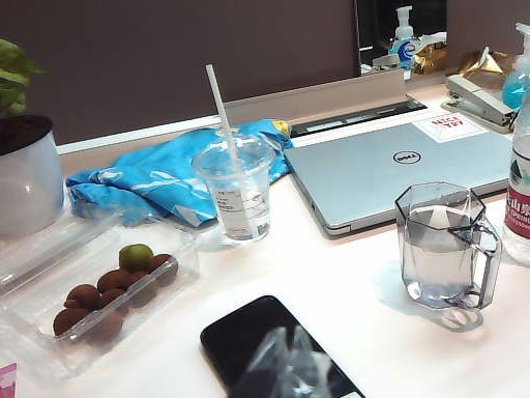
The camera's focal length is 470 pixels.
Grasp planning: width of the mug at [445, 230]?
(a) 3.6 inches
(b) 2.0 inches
(a)
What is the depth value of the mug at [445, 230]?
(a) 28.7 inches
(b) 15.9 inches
(b)
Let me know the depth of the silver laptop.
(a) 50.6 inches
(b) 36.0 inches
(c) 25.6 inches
(c)
